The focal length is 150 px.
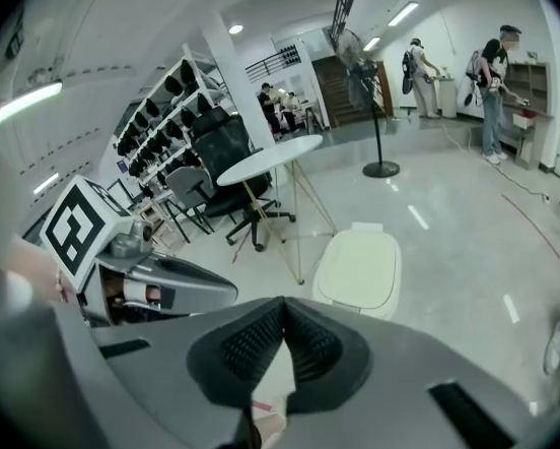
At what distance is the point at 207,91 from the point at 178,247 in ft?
6.097

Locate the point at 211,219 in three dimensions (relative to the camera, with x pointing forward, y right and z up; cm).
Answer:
(207.6, -97.1, 6.2)

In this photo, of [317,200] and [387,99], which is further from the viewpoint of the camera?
[387,99]

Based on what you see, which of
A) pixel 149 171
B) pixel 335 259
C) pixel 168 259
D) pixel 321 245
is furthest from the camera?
pixel 149 171

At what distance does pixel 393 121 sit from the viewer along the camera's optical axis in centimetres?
202.5

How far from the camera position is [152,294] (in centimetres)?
12.0

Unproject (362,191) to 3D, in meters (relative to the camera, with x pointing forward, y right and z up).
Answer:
(1.281, 0.761, 0.304)

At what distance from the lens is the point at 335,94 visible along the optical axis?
3193mm

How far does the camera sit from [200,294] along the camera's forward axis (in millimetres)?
139

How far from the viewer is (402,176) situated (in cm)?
122.2

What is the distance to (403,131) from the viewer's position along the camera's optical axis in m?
1.447

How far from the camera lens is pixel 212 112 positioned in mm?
1063

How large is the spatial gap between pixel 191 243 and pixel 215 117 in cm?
144.3

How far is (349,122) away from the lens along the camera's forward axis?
295.8cm

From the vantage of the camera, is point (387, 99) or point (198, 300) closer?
point (198, 300)

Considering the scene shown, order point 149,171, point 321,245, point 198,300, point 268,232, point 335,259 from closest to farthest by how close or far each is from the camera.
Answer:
point 198,300 → point 335,259 → point 321,245 → point 268,232 → point 149,171

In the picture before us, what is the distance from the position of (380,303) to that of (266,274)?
79.8 cm

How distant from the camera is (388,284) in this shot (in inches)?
11.67

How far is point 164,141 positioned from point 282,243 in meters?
1.850

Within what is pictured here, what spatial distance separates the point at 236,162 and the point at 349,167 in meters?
1.381

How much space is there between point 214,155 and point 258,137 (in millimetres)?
809

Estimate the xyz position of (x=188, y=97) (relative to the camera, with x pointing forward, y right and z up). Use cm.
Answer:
(125.5, -103.6, 139.8)

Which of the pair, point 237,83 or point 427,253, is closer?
point 427,253
